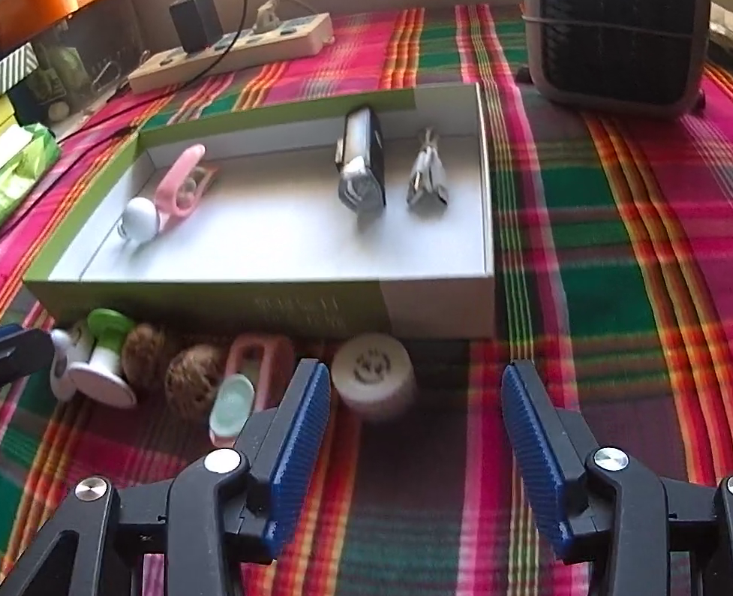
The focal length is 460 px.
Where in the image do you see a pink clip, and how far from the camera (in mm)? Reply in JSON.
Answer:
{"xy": [183, 187], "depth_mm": 263}

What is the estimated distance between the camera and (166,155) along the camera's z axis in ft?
1.00

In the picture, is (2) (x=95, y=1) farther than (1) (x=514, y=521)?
Yes

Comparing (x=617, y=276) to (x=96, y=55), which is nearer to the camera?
(x=617, y=276)

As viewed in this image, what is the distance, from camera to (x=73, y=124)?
488 millimetres

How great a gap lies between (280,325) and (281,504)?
0.11 meters

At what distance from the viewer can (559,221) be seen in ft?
0.67

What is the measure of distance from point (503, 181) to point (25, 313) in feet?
1.02

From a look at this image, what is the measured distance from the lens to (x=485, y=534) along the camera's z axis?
0.13 meters

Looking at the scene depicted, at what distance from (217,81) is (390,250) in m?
0.35

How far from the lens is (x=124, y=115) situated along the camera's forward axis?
445mm

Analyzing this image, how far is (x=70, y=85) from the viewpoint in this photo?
0.50m

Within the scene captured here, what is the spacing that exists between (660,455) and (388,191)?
0.591 ft

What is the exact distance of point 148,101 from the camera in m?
0.45

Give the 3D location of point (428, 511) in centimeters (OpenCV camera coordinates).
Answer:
(1.8, 6.8, 13.5)

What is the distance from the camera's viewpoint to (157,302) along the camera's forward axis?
186mm

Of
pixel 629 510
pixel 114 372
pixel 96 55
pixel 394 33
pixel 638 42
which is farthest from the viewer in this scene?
pixel 96 55

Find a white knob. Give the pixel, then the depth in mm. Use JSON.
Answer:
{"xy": [140, 218], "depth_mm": 244}

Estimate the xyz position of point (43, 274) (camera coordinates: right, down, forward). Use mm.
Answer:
(-186, -9, 218)
